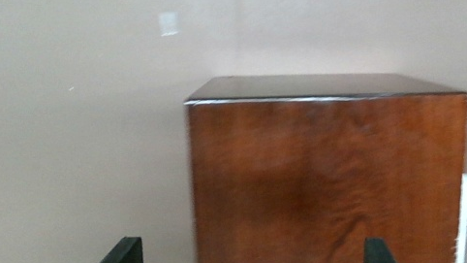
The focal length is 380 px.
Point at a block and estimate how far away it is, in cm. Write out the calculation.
Location: (310, 165)
Endpoints: (194, 206), (458, 206)
Size in the image = 458 - 194 = 264 px
Actual size ≈ 25.0 cm
Depth = focal length · actual size / size in the image = 380 · 25.0 / 264 = 36.0 cm
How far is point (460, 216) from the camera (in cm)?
36.1
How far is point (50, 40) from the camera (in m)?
0.511
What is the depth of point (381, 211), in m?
0.354
